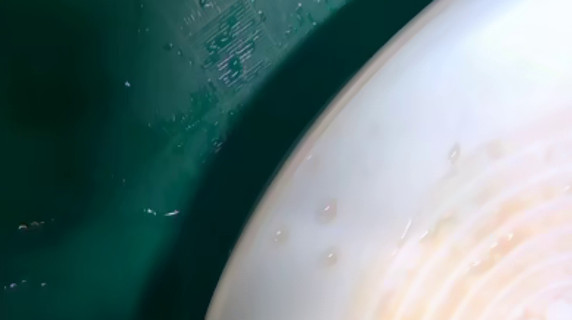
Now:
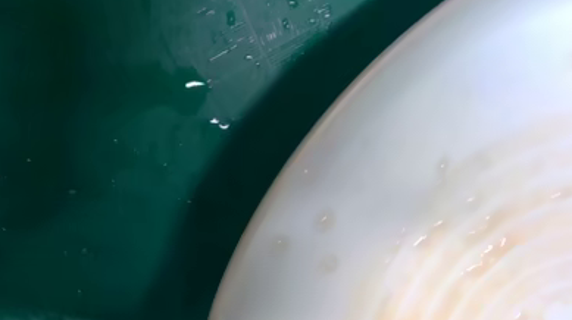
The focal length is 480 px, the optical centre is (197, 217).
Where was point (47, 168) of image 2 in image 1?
out of view
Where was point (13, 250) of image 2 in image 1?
out of view
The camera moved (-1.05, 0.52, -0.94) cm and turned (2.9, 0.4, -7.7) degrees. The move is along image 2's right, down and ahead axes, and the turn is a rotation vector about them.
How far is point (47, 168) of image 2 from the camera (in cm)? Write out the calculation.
Same point in image 1: out of view, so can't triangulate
Depth by eye ≈ 9.1 cm
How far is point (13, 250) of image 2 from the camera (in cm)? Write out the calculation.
Same point in image 1: out of view, so can't triangulate
Depth by eye ≈ 9.5 cm
